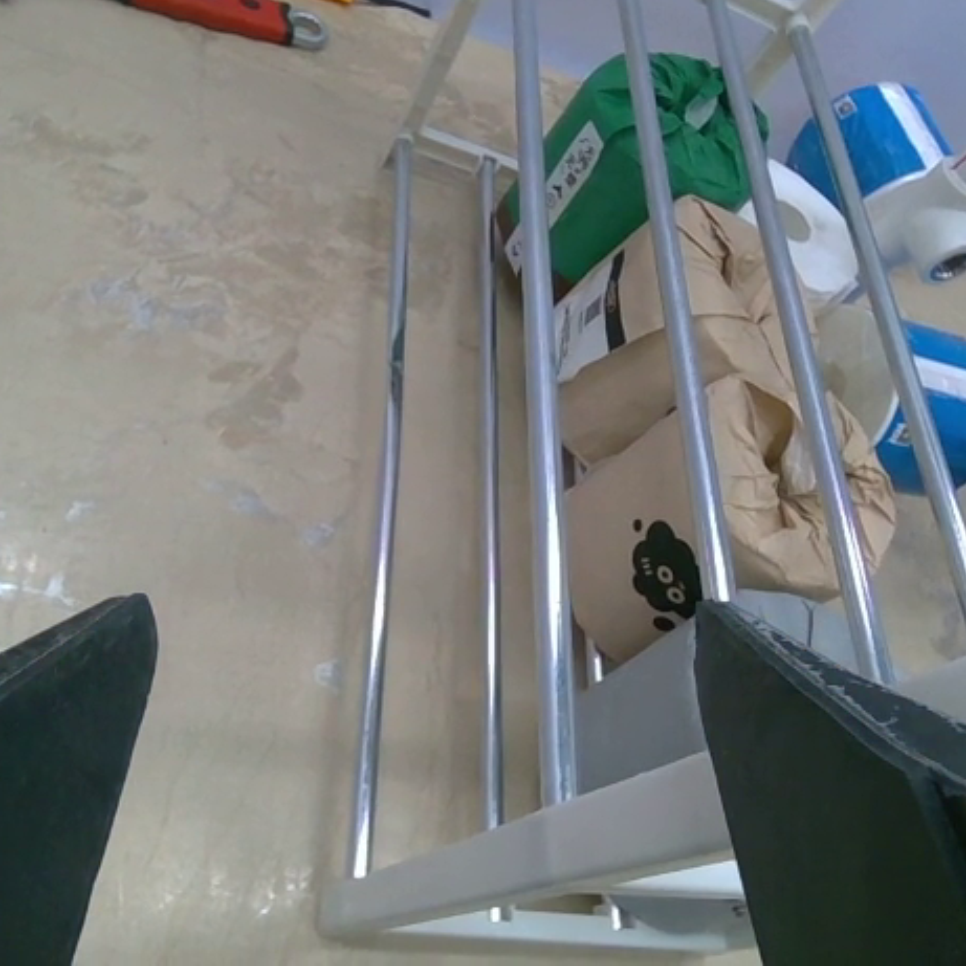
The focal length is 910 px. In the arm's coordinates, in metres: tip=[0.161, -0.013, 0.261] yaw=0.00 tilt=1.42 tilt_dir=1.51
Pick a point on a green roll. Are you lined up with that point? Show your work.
Green roll: at (594, 143)
Going straight down, the gripper lands at: (183, 860)
Error right in the picture ≈ 0.132 m
Error up in the picture ≈ 0.336 m
Picture right, in the arm's axes = (cos(yaw), sin(yaw)) = (cos(0.00), sin(0.00)) = (1.000, 0.000)
Picture up, in the arm's axes = (-sin(yaw), cos(yaw)) = (0.000, 1.000)
Move = error right * picture right + error up * picture up = 0.132 * (1.000, 0.000) + 0.336 * (0.000, 1.000) = (0.132, 0.336) m
Target = tip + move = (0.161, -0.013) + (0.132, 0.336) = (0.293, 0.323) m
Distance to move = sqrt(0.132^2 + 0.336^2) = 0.361 m
Lined up (within 0.02 m)? 0.361 >= 0.02, so no
